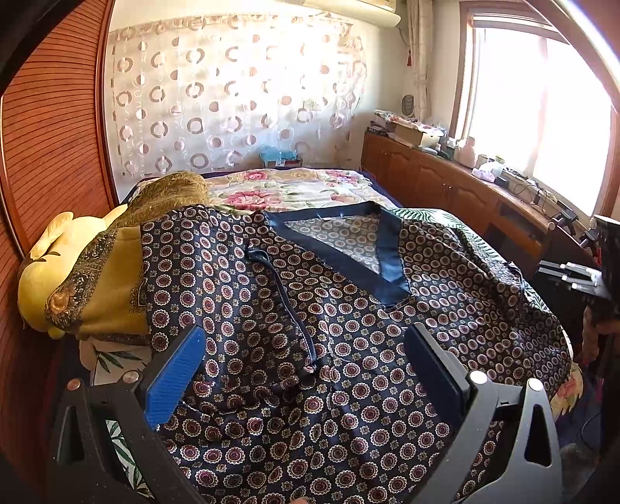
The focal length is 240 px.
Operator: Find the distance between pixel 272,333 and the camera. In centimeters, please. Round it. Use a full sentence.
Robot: Seen from the camera, pixel 272,333 lies at a depth of 20 centimeters.
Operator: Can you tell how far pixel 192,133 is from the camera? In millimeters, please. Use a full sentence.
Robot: The distance between the lens and pixel 192,133 is 1519 millimeters.
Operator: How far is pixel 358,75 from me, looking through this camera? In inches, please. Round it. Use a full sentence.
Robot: The z-distance from the camera to pixel 358,75 is 62 inches.
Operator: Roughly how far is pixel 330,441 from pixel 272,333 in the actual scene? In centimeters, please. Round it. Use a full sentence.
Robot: The actual distance between pixel 330,441 and pixel 272,333 is close to 10 centimeters.
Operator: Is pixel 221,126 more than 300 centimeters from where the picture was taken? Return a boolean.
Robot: false
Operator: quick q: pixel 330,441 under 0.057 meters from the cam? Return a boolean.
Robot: false
